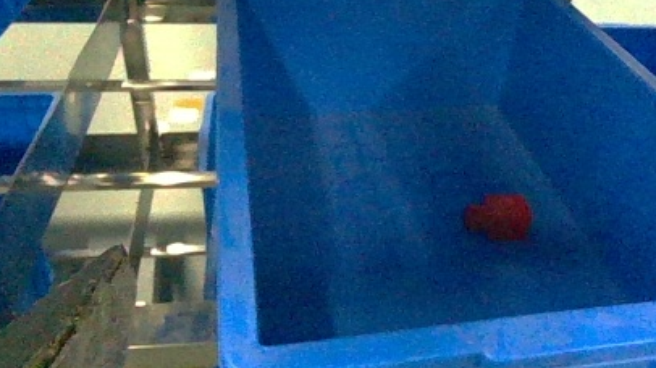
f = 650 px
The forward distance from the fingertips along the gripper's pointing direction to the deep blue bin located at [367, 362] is 11.5 centimetres.
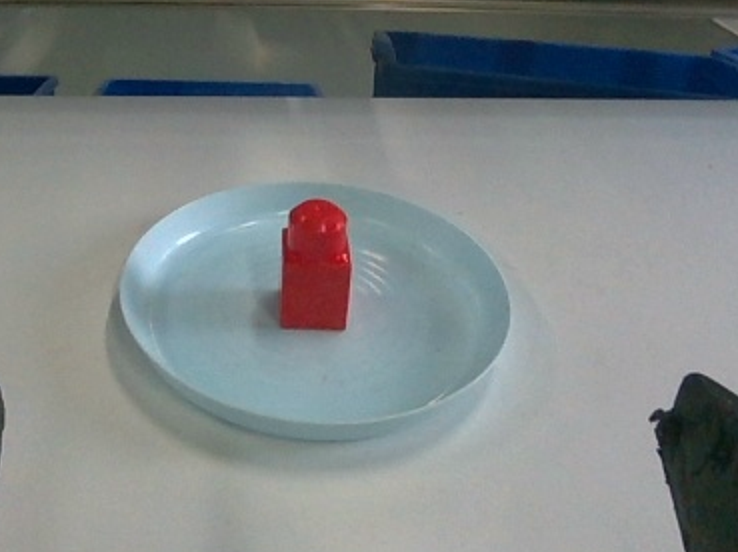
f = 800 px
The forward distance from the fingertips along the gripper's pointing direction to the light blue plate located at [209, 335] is 21.2 centimetres.
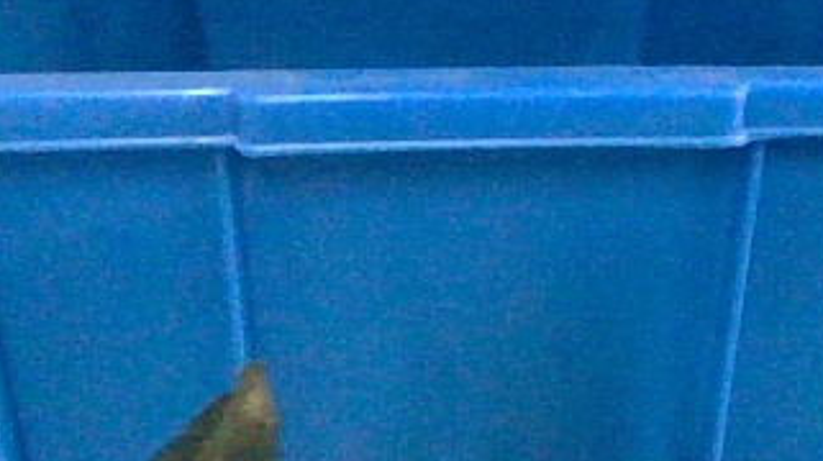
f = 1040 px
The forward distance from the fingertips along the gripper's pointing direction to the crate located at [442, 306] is 15.0 centimetres.
